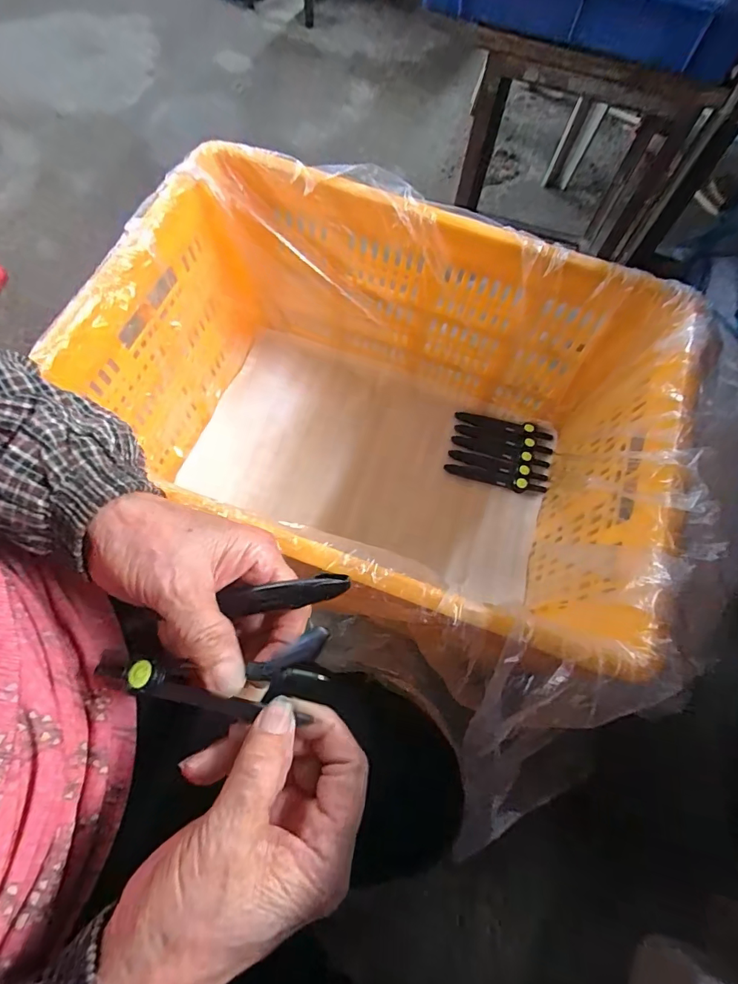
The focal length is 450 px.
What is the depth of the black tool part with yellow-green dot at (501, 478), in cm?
58.7
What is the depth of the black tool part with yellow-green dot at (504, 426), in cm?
61.5
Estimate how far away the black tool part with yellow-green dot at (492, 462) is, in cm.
59.8
